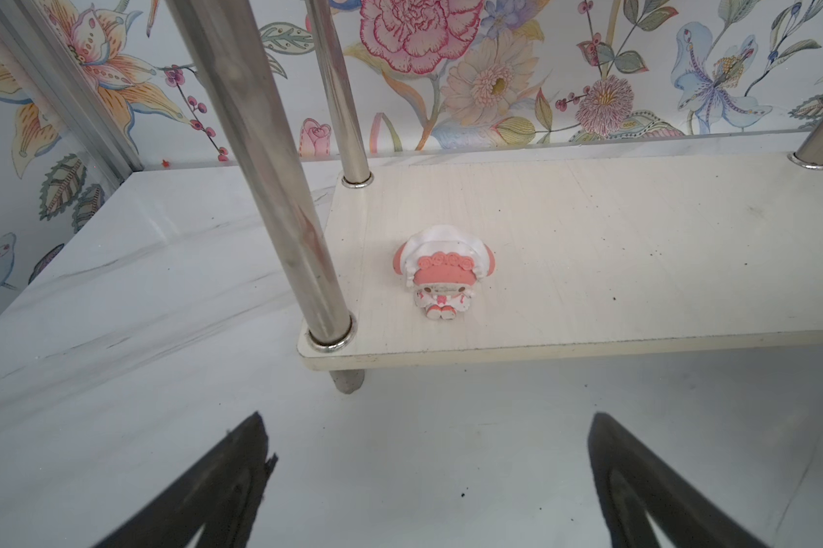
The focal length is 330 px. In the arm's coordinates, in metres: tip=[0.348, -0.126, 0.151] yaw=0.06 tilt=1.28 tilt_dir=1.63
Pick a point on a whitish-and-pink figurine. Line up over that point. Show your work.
Whitish-and-pink figurine: at (442, 260)
Where the gripper would land: (428, 527)
Gap right in the image ≈ 0.007 m
Gap up in the image ≈ 0.092 m
Image right, in the arm's axes = (cos(yaw), sin(yaw)) = (cos(0.06), sin(0.06)) = (0.998, 0.060)
Image up, in the arm's axes = (-sin(yaw), cos(yaw)) = (-0.060, 0.998)
Move = gap right × image right + gap up × image up = 0.007 × (0.998, 0.060) + 0.092 × (-0.060, 0.998) = (0.001, 0.092) m
Goal = tip + move = (0.348, -0.126) + (0.001, 0.092) = (0.349, -0.034) m
Distance to move = √(0.001² + 0.092²) = 0.092 m
Already lined up (within 0.02 m)? 0.092 ≥ 0.02, so no
